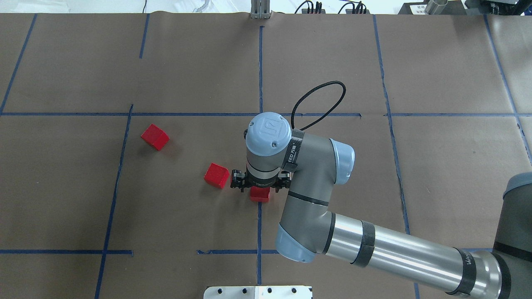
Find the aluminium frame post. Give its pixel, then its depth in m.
(259, 9), 0.992 m
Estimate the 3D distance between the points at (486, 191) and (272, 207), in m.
0.606
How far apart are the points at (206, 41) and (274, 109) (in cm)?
34.7
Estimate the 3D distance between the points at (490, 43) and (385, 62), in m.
0.379
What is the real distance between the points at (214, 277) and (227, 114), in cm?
46.1
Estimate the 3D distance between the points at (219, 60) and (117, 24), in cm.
39.7
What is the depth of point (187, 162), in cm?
84.2
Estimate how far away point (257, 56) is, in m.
0.974
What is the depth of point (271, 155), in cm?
50.7
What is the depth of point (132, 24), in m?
1.020
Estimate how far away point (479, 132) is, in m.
0.886
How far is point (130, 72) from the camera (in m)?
0.944
